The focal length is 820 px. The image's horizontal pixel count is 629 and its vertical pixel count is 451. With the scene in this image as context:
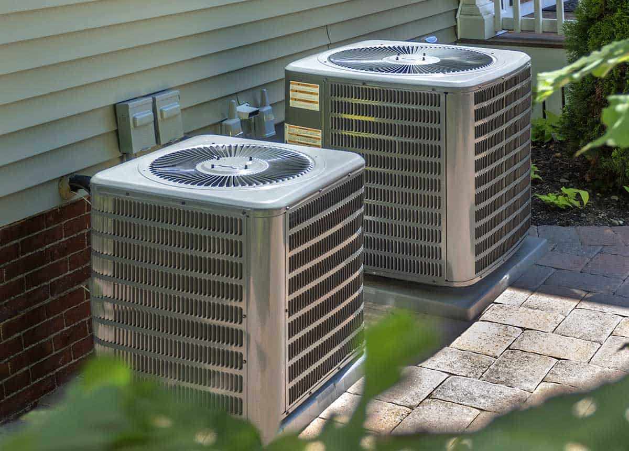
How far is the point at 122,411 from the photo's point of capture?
0.39m

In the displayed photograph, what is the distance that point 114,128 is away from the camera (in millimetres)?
3781

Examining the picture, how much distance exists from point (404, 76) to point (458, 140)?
0.41m

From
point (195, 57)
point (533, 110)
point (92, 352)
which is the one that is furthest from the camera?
point (533, 110)

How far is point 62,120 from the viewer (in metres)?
3.49

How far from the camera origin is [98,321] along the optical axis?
3.06 metres

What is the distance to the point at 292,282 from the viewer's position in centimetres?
286

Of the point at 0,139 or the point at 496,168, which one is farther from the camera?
the point at 496,168

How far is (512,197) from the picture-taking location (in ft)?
14.4

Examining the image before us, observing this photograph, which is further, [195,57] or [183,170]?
[195,57]

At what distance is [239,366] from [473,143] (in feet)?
5.61

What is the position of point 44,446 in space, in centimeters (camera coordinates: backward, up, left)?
(-36, -10, 12)

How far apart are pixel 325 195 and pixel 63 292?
4.38 ft

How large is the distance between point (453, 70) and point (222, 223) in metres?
1.87

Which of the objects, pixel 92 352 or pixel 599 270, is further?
pixel 599 270

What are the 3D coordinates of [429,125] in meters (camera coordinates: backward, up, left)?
(-3.87, 0.48, -0.54)

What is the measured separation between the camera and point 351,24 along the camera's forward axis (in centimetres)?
553

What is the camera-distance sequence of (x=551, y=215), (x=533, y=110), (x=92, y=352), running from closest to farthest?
(x=92, y=352) → (x=551, y=215) → (x=533, y=110)

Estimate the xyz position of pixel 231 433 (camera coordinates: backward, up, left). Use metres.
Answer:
(-0.43, -0.11, 0.04)

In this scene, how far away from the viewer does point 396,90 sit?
12.8 ft

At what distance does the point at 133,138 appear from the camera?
12.4 ft

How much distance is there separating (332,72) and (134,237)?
5.18 feet

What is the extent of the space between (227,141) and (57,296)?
3.26 ft
